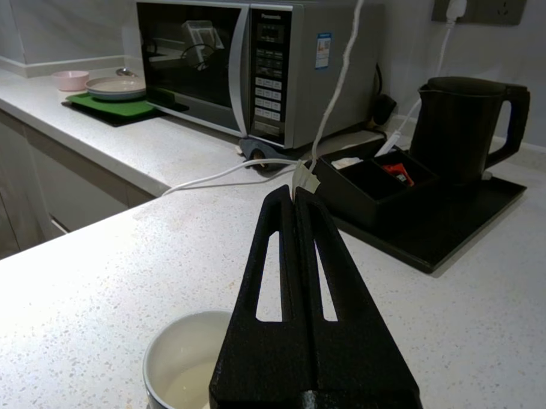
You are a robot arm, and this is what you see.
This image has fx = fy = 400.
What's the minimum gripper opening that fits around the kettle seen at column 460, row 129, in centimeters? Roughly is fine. Approximately 17 cm
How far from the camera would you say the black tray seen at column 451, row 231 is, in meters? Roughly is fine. Approximately 0.56 m
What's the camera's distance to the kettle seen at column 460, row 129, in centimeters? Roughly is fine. Approximately 60 cm
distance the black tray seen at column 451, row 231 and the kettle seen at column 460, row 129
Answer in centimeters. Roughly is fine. Approximately 16 cm
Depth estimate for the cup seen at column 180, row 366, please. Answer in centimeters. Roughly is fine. Approximately 29 cm
